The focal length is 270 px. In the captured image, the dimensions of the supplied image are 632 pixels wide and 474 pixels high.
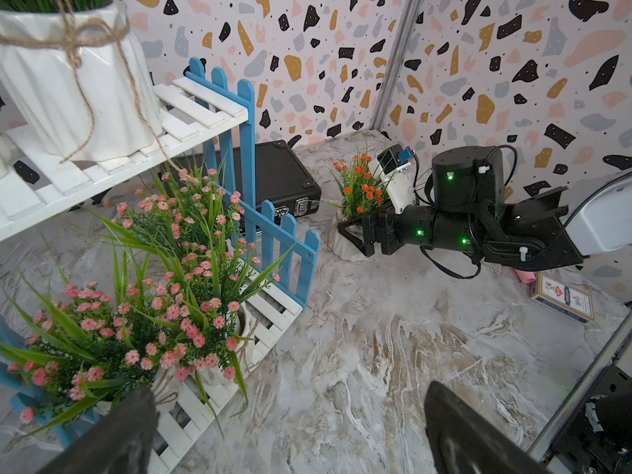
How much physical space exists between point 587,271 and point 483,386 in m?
0.44

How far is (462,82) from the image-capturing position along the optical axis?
71.1 cm

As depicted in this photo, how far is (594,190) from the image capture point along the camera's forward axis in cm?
31.9

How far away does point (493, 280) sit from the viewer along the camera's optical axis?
1.849 ft

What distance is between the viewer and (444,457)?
8.6 cm

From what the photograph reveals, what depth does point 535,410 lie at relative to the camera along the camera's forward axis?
0.41 m

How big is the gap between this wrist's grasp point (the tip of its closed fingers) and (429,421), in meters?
0.05

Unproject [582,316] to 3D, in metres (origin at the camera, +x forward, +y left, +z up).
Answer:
(0.522, -0.473, -0.134)

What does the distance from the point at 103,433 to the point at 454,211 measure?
0.38m

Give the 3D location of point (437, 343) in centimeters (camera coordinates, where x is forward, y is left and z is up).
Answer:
(45.2, -19.7, -16.3)

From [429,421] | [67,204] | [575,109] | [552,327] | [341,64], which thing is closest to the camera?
[429,421]

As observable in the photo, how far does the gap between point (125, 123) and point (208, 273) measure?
13.7cm

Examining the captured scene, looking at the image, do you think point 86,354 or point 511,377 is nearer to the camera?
point 86,354

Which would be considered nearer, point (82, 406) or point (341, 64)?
point (82, 406)

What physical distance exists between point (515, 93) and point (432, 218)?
45.8 centimetres

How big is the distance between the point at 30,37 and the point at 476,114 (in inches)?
32.19

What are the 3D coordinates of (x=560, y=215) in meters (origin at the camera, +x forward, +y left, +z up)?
(0.314, -0.259, 0.021)

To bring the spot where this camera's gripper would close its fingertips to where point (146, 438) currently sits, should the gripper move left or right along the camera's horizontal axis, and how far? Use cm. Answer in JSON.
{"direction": "left", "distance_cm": 4.4}

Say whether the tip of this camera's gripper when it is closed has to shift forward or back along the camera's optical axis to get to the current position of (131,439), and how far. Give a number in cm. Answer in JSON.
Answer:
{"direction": "back", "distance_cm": 2.4}

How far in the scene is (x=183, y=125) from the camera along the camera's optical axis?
237 millimetres

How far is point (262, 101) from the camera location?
0.64 m

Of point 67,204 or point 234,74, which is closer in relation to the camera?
point 67,204

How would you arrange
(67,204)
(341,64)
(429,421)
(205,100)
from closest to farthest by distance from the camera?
(429,421)
(67,204)
(205,100)
(341,64)

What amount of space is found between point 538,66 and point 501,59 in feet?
0.24

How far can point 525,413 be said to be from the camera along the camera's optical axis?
1.331 feet

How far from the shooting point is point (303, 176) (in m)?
0.58

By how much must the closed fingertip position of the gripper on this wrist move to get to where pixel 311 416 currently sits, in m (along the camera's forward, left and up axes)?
(0.254, -0.002, -0.170)
